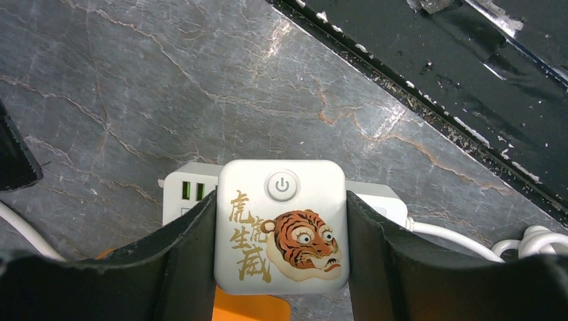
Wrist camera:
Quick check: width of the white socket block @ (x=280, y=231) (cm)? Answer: ~5.4 cm.
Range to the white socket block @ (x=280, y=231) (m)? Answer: ~0.119 m.
